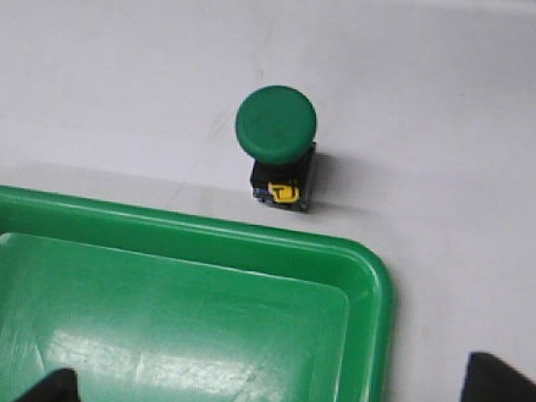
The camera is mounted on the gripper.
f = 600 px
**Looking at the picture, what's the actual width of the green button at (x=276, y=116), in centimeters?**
3.7 centimeters

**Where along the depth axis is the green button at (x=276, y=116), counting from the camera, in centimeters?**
27.8 centimeters

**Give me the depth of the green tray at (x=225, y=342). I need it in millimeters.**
327 millimeters

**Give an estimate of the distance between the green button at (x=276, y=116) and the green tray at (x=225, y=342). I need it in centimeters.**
12.6 centimeters

